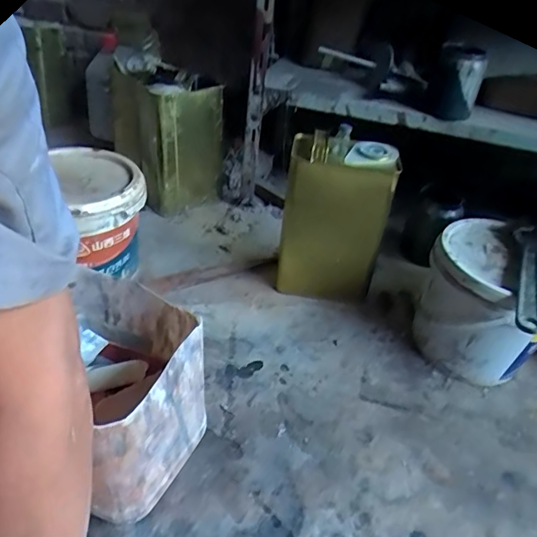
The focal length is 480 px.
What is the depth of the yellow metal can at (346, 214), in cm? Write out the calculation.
Edges: (343, 136), (322, 297)
Actual span ≈ 28.0 cm
Apparent span = √((343 − 322)² + (297 − 136)²) = 162 px
Depth = focal length × actual span / apparent span = 480 × 28.0 / 162 = 83.0 cm
